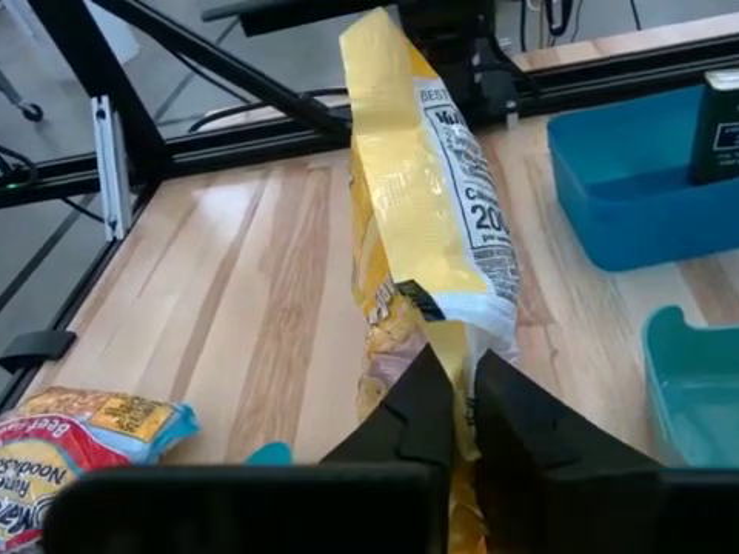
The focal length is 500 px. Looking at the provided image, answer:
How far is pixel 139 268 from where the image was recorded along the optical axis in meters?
0.490

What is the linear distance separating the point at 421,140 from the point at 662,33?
66.0 centimetres

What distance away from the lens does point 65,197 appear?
647mm

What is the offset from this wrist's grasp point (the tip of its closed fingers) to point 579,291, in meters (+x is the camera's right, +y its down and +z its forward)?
(0.127, -0.009, 0.230)

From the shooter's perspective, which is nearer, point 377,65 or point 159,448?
point 377,65

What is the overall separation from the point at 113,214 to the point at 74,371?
0.198m

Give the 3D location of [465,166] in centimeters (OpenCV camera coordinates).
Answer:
(2.0, -2.2, 10.0)

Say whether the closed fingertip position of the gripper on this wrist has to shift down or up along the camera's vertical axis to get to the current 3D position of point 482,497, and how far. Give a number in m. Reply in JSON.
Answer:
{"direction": "down", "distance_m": 0.019}

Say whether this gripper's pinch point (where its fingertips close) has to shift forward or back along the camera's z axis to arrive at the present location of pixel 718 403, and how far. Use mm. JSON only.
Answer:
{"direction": "forward", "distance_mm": 145}

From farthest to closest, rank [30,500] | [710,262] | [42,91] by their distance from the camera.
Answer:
[42,91] > [710,262] > [30,500]

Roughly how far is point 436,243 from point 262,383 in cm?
28.5

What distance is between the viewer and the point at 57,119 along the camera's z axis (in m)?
3.151

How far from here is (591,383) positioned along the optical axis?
286 mm

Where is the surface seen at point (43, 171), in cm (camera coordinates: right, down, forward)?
(-41.1, -13.4, 66.9)

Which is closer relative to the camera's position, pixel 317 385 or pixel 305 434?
pixel 305 434

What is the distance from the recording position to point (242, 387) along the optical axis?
0.353m

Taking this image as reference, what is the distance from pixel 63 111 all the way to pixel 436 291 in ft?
12.401

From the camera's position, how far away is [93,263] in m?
0.518

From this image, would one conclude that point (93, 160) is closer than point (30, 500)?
No

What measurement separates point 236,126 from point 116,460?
1.471 feet

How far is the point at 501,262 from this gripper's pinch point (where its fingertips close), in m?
0.026

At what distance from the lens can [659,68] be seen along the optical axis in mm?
515

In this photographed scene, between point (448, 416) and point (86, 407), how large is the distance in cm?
30.8

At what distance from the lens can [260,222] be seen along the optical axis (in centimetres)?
49.9

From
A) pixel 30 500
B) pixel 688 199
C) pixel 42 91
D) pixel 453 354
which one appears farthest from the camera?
pixel 42 91

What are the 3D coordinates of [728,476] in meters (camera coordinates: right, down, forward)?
(0.026, 0.014, 0.033)

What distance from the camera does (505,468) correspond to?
0.232 ft
